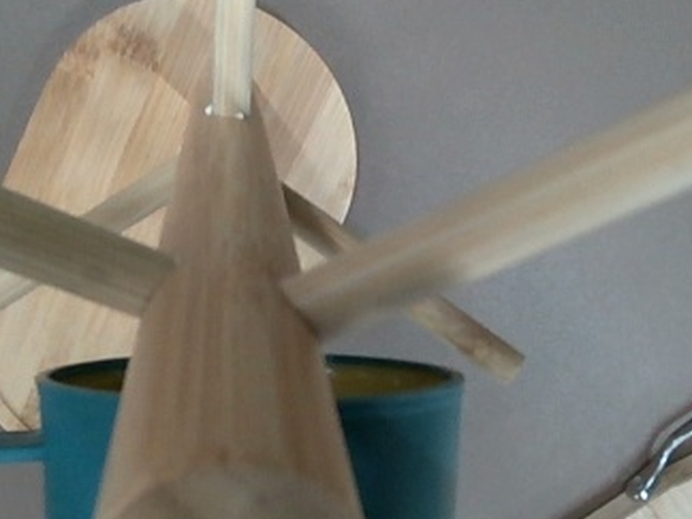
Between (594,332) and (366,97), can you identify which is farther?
(594,332)

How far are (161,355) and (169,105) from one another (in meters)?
0.26

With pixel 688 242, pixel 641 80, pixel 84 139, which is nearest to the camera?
pixel 84 139

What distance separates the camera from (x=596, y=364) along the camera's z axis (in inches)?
16.04

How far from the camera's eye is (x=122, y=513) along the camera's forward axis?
0.06m

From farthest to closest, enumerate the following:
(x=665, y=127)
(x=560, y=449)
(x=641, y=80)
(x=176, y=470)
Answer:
1. (x=560, y=449)
2. (x=641, y=80)
3. (x=665, y=127)
4. (x=176, y=470)

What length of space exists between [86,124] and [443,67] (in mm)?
145

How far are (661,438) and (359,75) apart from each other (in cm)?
24.4

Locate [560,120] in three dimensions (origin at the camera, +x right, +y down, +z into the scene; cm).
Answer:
(9.1, -5.9, 36.4)

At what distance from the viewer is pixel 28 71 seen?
32.6 cm

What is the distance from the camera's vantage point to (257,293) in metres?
0.10

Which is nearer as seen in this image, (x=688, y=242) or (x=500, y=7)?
(x=500, y=7)

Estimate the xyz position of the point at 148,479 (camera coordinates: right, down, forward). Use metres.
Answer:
(-0.016, 0.018, 0.065)

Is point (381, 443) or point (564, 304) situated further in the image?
point (564, 304)

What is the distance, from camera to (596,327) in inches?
15.77

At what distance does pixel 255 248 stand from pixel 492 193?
0.04 meters

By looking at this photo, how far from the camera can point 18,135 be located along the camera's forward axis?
1.094 feet

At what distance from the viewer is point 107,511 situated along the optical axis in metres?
0.07

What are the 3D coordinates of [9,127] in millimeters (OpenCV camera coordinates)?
(-135, -53, 332)

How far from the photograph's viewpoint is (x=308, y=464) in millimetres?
69

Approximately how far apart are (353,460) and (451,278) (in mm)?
33

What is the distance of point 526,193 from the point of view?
3.59 inches

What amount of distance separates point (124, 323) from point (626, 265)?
23.1 centimetres
